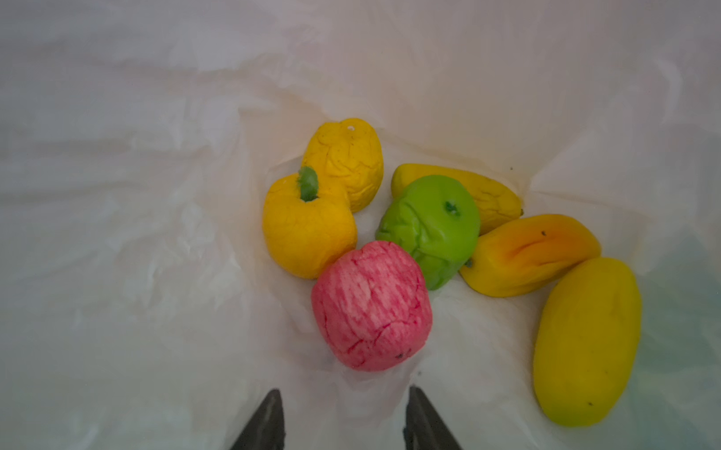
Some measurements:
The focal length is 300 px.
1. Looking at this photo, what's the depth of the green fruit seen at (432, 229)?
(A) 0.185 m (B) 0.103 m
(A)
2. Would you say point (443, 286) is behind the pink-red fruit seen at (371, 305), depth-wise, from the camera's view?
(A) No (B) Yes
(B)
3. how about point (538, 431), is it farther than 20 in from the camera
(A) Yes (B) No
(B)
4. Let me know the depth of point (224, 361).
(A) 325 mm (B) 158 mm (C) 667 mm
(B)
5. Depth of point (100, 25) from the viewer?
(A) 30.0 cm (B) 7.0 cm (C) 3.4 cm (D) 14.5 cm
(A)
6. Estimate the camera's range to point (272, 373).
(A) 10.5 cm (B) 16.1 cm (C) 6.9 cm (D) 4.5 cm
(B)
